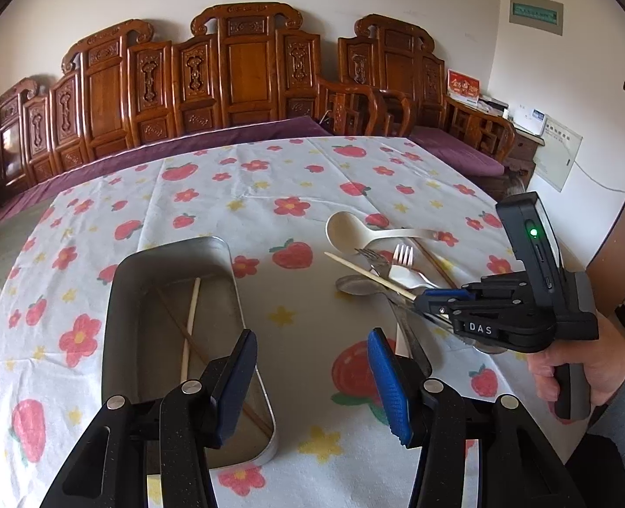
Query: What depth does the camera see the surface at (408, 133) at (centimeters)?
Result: Somewhere near 81.7 cm.
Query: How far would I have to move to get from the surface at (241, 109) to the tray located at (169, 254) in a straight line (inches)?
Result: Estimated: 42.7 in.
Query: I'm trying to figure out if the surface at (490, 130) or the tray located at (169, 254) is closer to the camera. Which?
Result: Pretty sure it's the tray located at (169, 254).
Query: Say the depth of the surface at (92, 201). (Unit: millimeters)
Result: The camera is 414 mm from the surface at (92, 201).
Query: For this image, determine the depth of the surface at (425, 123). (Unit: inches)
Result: Looks like 53.4 in.
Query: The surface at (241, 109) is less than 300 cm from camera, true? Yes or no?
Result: yes
